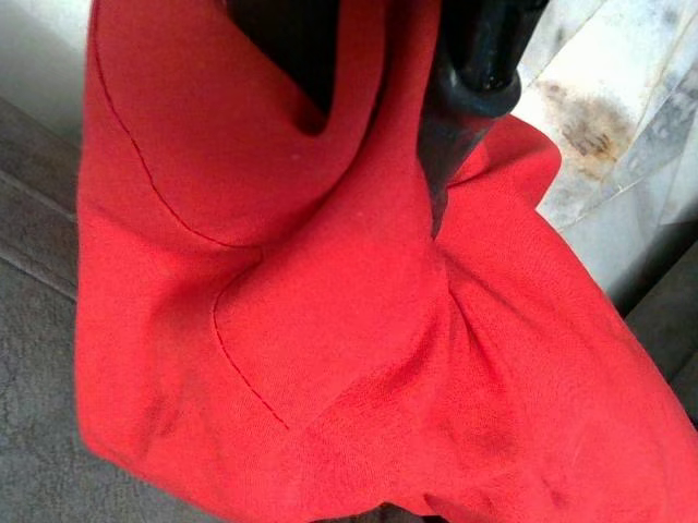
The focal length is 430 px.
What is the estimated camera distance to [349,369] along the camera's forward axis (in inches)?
2.91

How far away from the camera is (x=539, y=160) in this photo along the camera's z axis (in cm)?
13.4

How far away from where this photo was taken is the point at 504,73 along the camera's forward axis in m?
0.07

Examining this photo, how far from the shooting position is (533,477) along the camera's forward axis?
4.13 inches

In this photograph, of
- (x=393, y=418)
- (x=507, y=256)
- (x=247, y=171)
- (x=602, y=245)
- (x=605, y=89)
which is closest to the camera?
(x=247, y=171)

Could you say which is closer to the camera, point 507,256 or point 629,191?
point 507,256

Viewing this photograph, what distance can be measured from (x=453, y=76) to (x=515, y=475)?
0.301ft

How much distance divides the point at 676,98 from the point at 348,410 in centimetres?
96.5

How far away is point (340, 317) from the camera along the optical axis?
6.7 cm

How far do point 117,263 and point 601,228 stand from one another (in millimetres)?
925

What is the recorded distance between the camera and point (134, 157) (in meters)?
0.07

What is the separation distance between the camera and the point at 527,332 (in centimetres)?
10.4

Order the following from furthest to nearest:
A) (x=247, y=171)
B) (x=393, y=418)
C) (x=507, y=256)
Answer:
(x=507, y=256)
(x=393, y=418)
(x=247, y=171)

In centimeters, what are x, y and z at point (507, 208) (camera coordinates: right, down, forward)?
(4.3, -1.3, 11.8)

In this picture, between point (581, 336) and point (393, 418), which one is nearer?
point (393, 418)

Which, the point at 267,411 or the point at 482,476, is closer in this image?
the point at 267,411

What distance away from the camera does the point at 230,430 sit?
82mm

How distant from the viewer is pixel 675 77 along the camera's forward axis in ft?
2.48

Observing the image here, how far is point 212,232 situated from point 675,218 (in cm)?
110.1

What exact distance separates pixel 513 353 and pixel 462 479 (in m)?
0.03

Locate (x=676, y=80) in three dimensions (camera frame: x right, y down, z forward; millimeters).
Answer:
(577, -316, 758)

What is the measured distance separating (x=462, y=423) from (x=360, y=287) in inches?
2.07

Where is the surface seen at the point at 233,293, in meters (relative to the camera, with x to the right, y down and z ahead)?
(-0.019, 0.006, 0.070)
